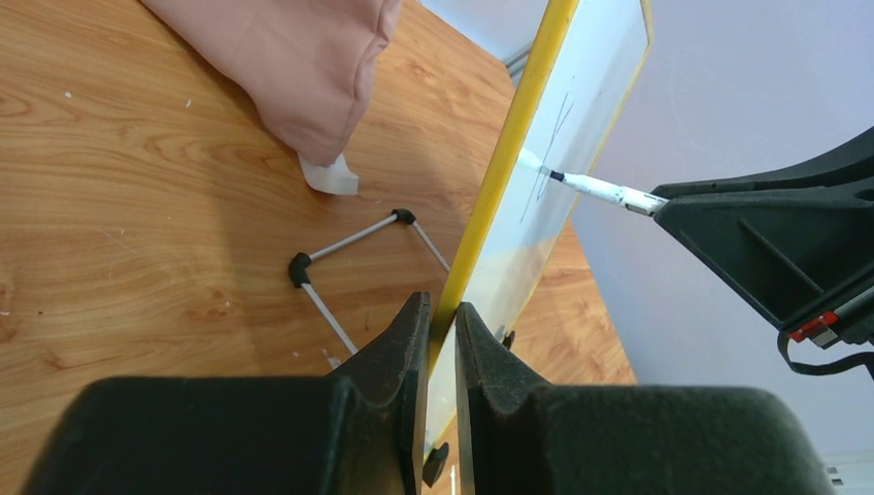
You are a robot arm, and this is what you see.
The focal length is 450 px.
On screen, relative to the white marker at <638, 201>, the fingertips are lower.
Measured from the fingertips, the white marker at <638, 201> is 10.9 cm away.
